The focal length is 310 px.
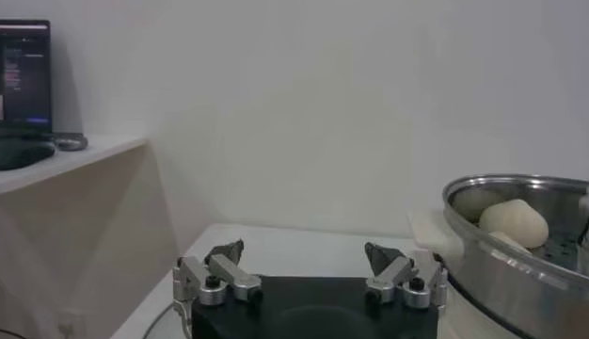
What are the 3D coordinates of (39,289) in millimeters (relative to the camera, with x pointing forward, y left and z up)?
(963, 807, -378)

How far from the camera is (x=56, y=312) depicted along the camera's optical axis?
3.209 feet

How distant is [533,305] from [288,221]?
1.767 ft

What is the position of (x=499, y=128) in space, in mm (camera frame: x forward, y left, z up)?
(617, -410, 82)

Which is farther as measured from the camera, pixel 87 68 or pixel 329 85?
pixel 87 68

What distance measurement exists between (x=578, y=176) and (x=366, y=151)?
41.8 cm

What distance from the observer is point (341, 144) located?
0.677m

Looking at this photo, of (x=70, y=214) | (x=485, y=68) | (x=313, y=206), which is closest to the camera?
(x=485, y=68)

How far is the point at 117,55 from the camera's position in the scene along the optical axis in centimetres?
71.2

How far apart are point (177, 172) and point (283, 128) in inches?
11.56

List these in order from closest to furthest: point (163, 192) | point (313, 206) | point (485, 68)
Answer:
point (485, 68) → point (313, 206) → point (163, 192)

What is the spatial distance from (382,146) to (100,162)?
0.705m

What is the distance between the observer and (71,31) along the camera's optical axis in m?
0.715

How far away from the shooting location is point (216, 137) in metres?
0.721

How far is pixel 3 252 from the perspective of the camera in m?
0.944

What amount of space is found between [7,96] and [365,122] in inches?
33.21

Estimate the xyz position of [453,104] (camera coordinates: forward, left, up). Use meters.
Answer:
(0.619, -0.318, 0.131)

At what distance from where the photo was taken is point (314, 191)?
71.4cm

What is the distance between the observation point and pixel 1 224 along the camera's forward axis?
91.4 cm

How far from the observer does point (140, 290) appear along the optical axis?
0.892 metres

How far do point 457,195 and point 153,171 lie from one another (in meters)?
0.680

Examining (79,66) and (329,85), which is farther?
(79,66)

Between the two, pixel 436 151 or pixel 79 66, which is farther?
pixel 79 66
